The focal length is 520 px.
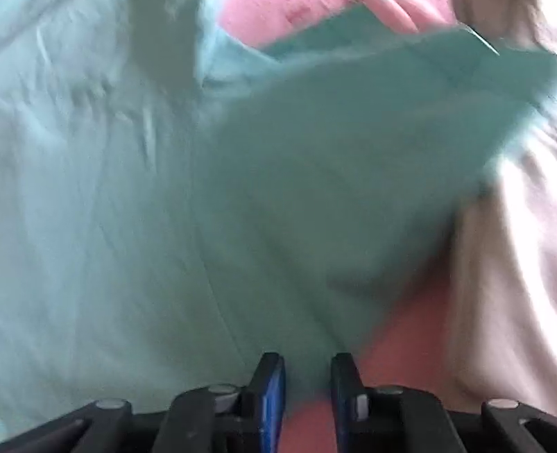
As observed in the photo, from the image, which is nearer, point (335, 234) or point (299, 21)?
point (335, 234)

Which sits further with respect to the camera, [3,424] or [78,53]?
[78,53]

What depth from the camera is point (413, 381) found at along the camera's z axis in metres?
0.153

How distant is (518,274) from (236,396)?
0.076 meters

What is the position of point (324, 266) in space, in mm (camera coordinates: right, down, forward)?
(15, 13, 166)

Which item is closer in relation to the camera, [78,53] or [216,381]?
[216,381]

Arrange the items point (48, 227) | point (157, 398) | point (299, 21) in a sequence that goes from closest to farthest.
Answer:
1. point (157, 398)
2. point (48, 227)
3. point (299, 21)

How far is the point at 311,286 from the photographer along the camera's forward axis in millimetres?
166

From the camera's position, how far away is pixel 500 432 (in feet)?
0.245

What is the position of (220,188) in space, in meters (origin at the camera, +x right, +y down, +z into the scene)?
(-0.022, -0.014, 0.192)

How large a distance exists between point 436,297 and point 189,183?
10.0 cm

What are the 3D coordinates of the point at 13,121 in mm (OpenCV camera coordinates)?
(-135, -54, 236)

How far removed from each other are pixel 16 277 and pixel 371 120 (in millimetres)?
147

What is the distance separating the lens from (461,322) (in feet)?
0.406

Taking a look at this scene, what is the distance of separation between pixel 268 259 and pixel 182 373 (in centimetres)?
4.8

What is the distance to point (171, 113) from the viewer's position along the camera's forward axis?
0.215m

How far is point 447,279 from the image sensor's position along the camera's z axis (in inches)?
6.62

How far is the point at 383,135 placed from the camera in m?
0.167

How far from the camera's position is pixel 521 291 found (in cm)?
11.9

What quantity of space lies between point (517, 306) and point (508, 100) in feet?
0.207

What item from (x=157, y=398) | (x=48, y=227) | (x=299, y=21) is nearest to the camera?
(x=157, y=398)

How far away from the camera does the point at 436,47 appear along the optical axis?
169 mm

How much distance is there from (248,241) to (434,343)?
0.234 ft
